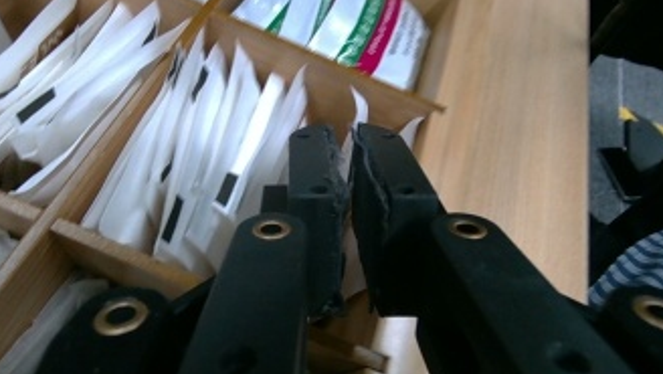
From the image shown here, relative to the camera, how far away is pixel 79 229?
0.082 m

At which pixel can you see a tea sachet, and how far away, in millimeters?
[358, 114], 126 millimeters

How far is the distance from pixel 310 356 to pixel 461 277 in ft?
0.131

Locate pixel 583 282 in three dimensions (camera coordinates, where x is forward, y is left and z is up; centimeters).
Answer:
(20.3, -11.3, -4.3)

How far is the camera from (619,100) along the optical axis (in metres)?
1.385

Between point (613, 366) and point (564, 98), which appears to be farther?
point (564, 98)

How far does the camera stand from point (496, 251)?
70 millimetres

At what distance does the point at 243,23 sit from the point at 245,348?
0.093m

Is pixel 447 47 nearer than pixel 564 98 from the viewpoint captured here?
Yes

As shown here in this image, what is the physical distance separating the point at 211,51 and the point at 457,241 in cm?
8.4

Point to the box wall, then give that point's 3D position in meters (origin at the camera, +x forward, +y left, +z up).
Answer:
(459,43), at (0.141, -0.041, 0.046)

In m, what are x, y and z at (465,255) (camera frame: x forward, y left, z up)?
(0.069, -0.021, -0.011)

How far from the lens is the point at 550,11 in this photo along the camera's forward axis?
0.302 m

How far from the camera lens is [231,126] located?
0.358 ft

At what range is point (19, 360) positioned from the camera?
0.085 metres

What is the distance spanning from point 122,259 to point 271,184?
1.53 inches

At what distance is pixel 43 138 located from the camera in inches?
3.68

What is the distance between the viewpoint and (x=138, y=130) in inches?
3.72

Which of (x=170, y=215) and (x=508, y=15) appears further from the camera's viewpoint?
(x=508, y=15)
